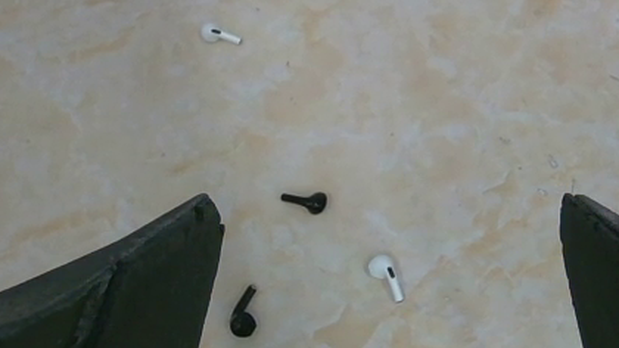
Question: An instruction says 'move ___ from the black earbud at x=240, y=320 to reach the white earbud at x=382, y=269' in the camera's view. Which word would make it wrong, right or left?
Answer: left

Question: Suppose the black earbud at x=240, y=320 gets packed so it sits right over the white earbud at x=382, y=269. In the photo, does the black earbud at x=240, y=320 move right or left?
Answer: right

